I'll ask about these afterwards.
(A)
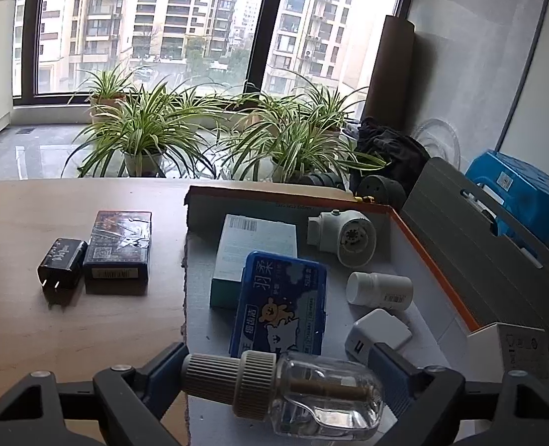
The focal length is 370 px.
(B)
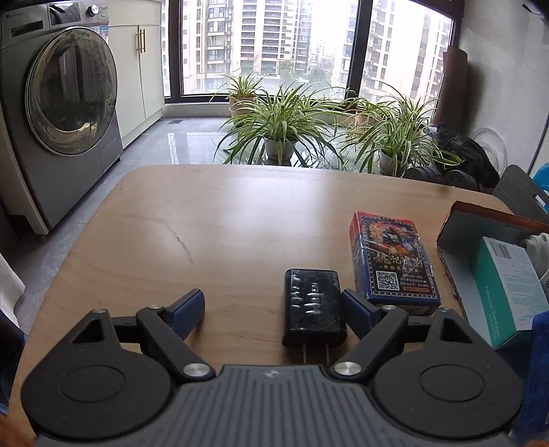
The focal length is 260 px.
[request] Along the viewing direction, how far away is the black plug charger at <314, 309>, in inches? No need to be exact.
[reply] I'd say 6 inches.
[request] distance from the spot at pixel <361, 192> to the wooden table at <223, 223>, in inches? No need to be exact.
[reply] Roughly 7 inches in a straight line.
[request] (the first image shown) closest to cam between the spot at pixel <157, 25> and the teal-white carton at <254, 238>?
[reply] The teal-white carton at <254, 238> is closer.
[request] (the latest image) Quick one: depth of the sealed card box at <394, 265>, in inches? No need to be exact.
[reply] About 7 inches.
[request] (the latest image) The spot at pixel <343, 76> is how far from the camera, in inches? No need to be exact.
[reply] Close to 57 inches.
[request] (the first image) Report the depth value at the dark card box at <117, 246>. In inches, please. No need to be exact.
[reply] About 12 inches.
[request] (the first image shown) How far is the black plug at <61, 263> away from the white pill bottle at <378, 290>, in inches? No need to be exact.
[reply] ~11 inches
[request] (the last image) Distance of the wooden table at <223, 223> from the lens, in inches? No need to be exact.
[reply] It's roughly 10 inches from the lens.
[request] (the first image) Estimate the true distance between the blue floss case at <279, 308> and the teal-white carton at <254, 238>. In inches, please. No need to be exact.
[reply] My estimate is 4 inches.
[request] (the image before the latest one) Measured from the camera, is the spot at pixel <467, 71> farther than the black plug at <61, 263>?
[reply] Yes.
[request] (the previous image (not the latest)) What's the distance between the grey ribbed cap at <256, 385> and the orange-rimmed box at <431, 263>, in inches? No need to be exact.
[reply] Roughly 11 inches.
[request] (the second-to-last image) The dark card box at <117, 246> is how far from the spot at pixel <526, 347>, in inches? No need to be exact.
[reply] Close to 13 inches.
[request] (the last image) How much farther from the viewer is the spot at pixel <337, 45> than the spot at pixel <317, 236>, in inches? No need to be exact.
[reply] Looks like 42 inches.
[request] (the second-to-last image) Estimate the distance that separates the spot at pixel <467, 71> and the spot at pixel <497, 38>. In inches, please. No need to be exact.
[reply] It comes to 8 inches.
